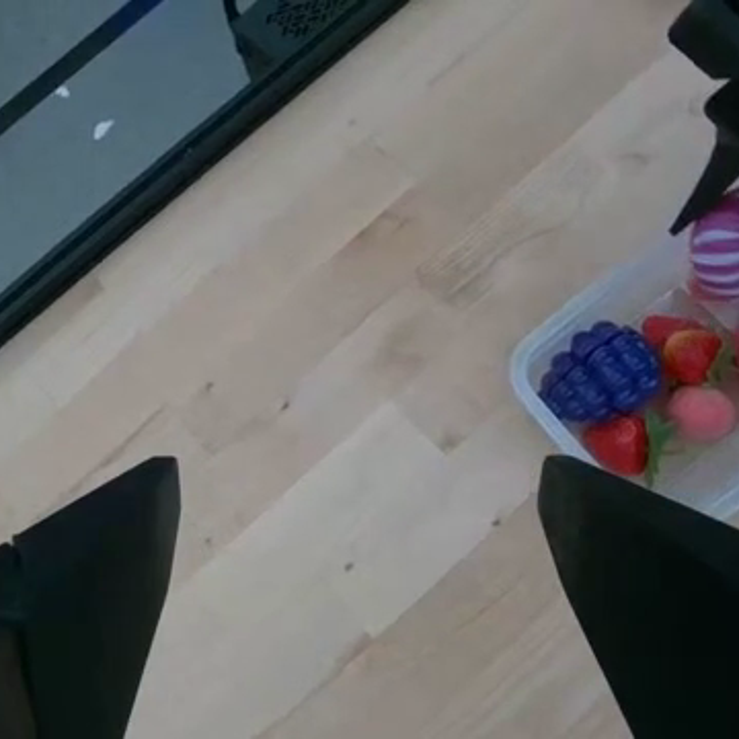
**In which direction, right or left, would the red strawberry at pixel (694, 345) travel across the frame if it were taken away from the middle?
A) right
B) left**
A

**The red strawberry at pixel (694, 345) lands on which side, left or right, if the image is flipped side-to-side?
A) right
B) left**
B

